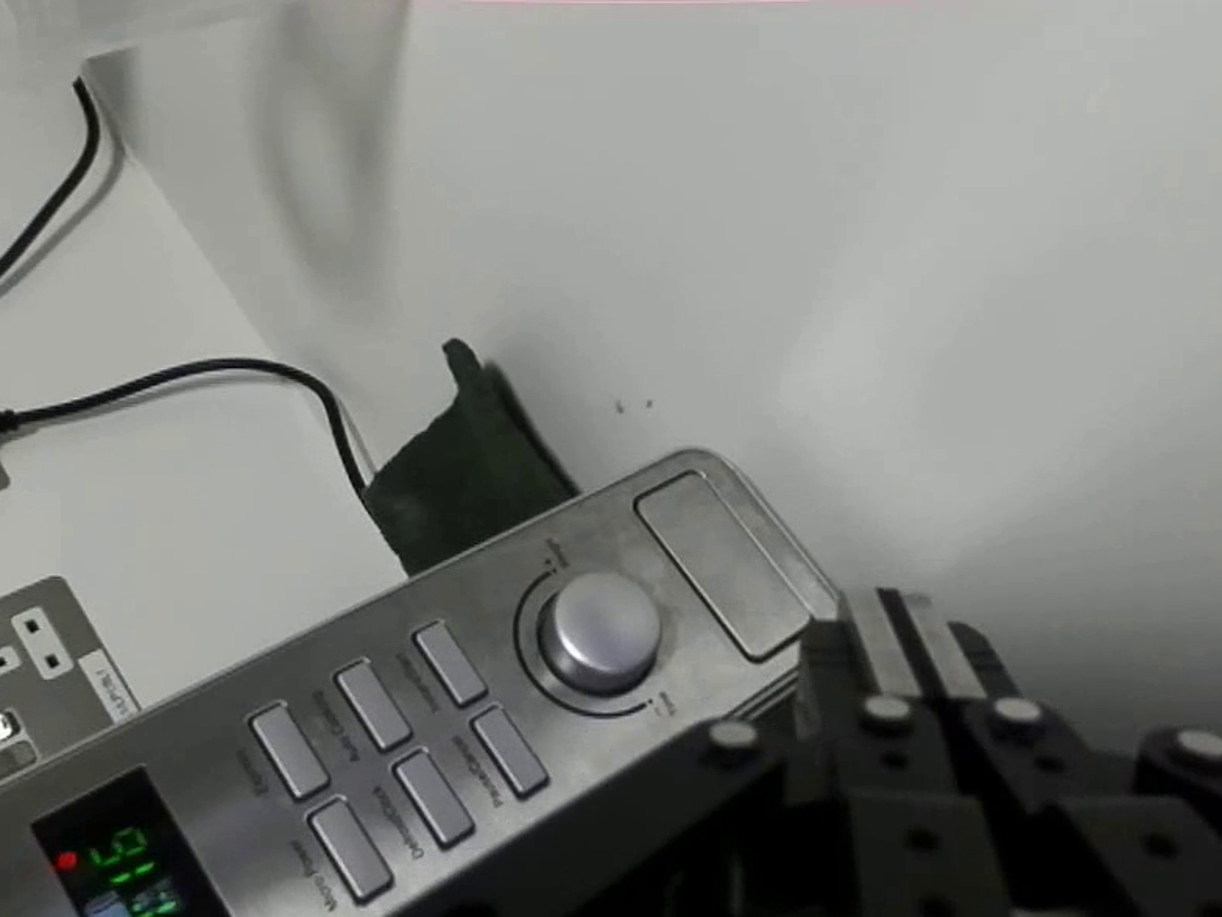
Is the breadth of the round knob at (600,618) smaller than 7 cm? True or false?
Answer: True.
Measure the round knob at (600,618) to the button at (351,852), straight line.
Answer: About 8.3 cm.
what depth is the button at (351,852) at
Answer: About 24.1 cm.
